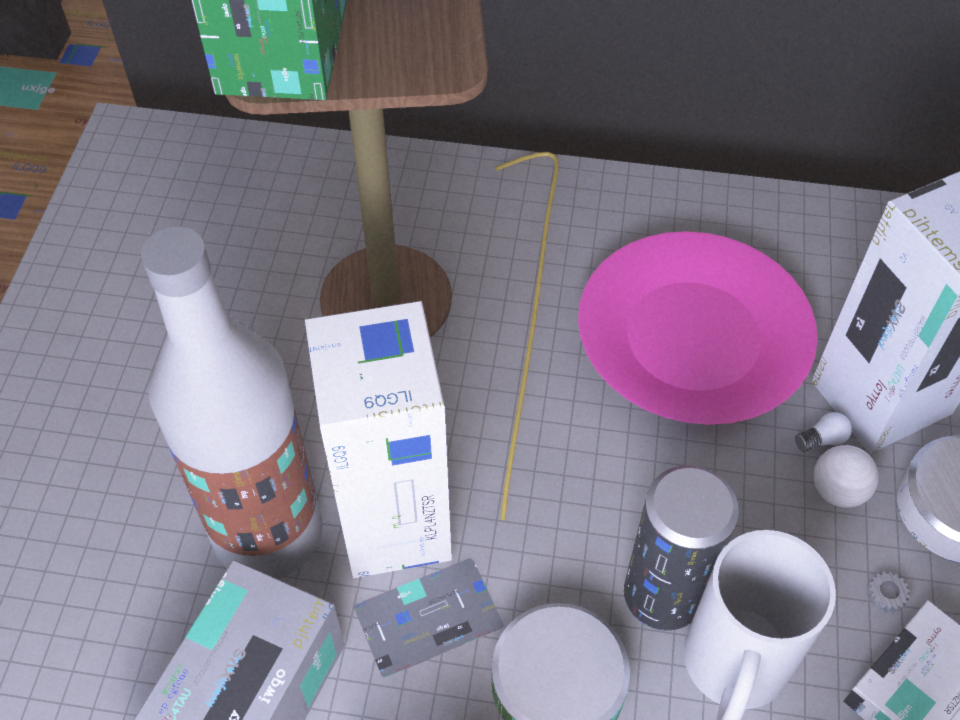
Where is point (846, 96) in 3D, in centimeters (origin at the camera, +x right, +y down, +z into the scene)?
(31.7, -22.8, 101.1)

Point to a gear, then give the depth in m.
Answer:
(894, 585), 0.778 m

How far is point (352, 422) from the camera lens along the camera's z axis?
0.625 metres

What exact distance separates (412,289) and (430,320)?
3.3 cm

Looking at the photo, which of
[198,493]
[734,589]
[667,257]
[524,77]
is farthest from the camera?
[524,77]

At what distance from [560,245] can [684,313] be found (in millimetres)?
117

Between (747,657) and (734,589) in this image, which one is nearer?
(747,657)

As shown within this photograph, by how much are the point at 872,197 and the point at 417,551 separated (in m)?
0.499

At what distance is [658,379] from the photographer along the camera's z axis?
34.30 inches

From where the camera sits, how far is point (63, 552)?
0.797 m

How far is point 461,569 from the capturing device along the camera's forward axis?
0.789 meters

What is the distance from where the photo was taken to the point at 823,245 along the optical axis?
3.116 feet

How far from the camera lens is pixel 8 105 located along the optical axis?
1.952 metres

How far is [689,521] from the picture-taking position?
66.2 centimetres

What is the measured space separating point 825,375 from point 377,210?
0.346m

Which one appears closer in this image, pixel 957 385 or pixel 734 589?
pixel 734 589

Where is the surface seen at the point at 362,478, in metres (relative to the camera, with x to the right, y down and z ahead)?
(-0.068, 0.069, 0.677)

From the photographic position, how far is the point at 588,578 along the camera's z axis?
2.580 feet
